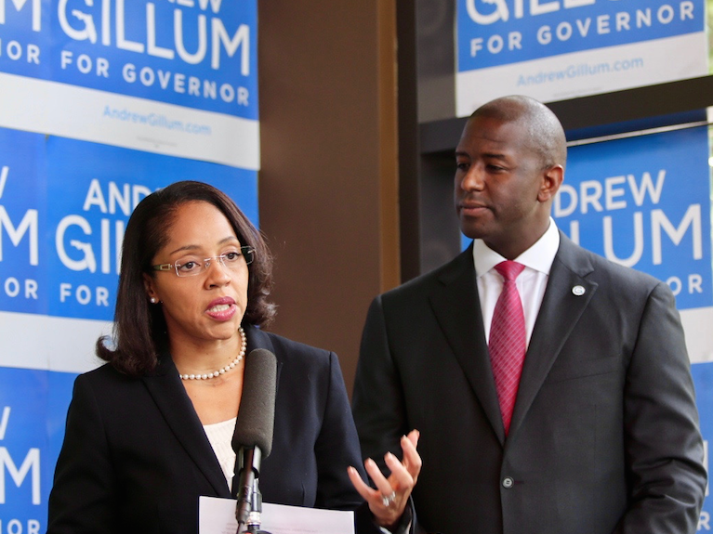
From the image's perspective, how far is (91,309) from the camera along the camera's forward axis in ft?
14.7

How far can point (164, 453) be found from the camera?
2507 mm

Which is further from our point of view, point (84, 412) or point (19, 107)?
point (19, 107)

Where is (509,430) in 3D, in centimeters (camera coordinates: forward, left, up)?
(304, -40, -43)

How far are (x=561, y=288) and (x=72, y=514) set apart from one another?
1443 millimetres

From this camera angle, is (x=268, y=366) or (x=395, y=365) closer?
(x=268, y=366)

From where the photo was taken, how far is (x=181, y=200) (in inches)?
107

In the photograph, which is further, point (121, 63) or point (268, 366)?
point (121, 63)

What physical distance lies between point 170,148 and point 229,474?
2577mm

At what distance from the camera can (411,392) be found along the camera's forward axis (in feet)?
10.5

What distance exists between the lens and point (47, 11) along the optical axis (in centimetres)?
447

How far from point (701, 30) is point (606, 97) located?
440 mm

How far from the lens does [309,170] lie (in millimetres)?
5013

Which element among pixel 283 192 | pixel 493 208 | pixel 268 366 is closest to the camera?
pixel 268 366

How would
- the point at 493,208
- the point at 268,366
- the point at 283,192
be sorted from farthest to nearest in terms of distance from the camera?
the point at 283,192 > the point at 493,208 > the point at 268,366

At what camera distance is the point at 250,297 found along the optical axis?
108 inches

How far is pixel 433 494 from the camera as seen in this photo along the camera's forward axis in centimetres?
317

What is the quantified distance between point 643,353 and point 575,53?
1.93 metres

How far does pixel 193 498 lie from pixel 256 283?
21.1 inches

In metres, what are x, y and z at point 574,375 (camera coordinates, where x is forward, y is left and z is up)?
(3.05, -0.58, -0.29)

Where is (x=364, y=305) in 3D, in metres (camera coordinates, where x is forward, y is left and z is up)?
(4.84, -0.04, -0.16)

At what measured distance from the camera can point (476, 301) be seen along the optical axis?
323 cm

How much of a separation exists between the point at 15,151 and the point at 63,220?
0.31 m
